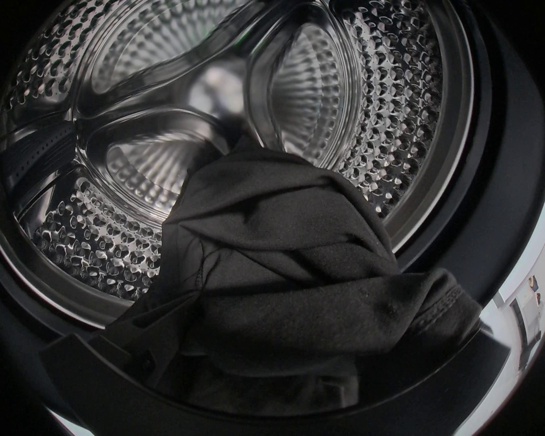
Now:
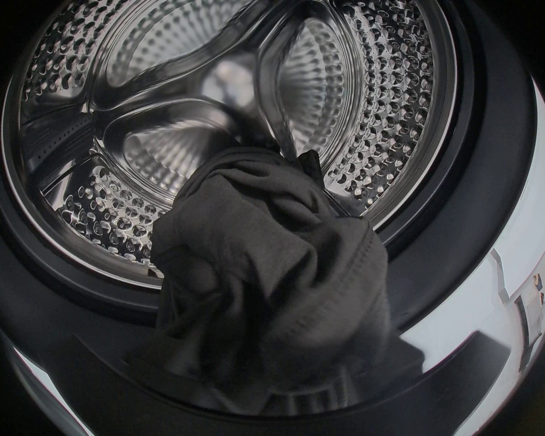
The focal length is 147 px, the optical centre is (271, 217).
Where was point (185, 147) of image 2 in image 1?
[170, 159]
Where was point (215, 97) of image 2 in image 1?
[201, 107]
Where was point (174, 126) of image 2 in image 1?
[159, 138]
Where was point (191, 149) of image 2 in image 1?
[177, 162]
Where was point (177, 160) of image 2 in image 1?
[162, 173]
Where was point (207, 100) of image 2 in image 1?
[193, 110]
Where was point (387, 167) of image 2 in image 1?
[384, 185]
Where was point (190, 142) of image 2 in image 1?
[176, 154]
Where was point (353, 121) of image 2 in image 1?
[349, 134]
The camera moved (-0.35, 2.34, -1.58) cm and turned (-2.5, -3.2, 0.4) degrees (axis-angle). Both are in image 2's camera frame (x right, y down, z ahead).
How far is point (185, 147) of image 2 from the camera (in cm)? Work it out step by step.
Match in image 1: (170, 159)
Lens distortion: too large to triangulate
Depth by eye ≈ 22.2 cm
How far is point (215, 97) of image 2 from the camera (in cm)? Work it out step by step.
Match in image 1: (201, 107)
Lens distortion: too large to triangulate
Depth by eye ≈ 17.2 cm
